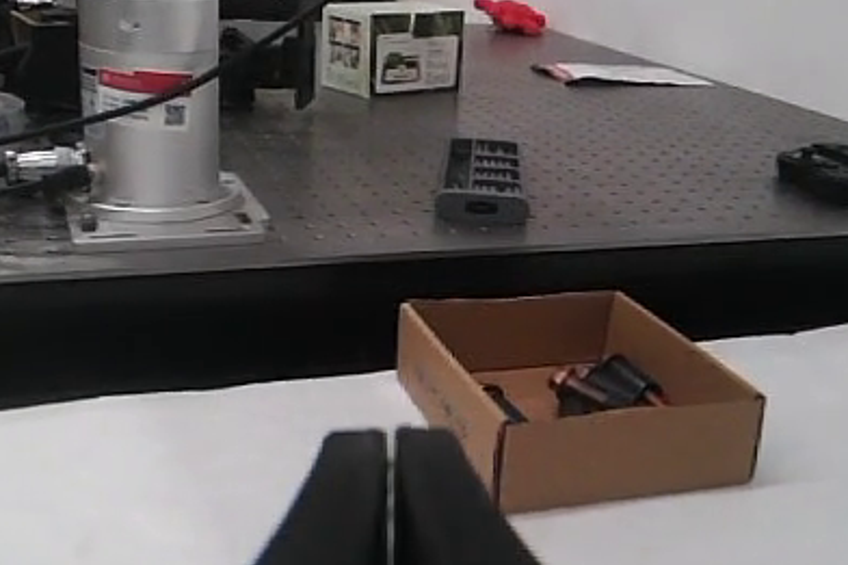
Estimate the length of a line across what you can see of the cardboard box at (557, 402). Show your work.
Real span ≈ 18.2 cm
Edges: (418, 409), (760, 392)
Span in the image = sqrt((760 - 418)^2 + (409 - 392)^2) = 342 px
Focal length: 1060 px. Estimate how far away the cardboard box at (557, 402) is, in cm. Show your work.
Distance from the camera = focal length * real span / span in the image = 1060 * 18.2 / 342 = 56.4 cm
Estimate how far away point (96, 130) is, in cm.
71.6
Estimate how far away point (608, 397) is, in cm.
61.5
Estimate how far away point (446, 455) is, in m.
0.109
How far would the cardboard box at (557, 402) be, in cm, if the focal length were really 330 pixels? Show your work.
Distance from the camera = focal length * real span / span in the image = 330 * 18.2 / 342 = 17.6 cm
